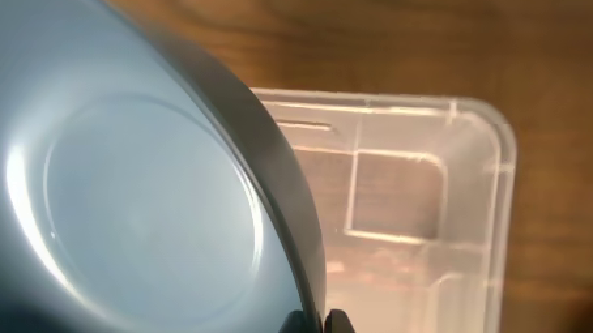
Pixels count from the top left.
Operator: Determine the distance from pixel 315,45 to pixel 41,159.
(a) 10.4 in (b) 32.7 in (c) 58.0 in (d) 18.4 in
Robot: a
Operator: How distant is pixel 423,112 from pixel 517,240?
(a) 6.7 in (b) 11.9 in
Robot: a
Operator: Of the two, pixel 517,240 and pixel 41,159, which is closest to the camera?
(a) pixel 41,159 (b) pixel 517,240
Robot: a
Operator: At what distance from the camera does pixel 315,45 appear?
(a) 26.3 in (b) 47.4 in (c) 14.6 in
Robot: c
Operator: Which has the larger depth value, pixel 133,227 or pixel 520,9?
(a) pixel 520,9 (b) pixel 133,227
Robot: a
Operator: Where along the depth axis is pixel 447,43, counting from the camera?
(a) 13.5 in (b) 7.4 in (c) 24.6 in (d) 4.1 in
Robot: a
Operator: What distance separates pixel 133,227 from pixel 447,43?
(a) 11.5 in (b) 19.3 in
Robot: a
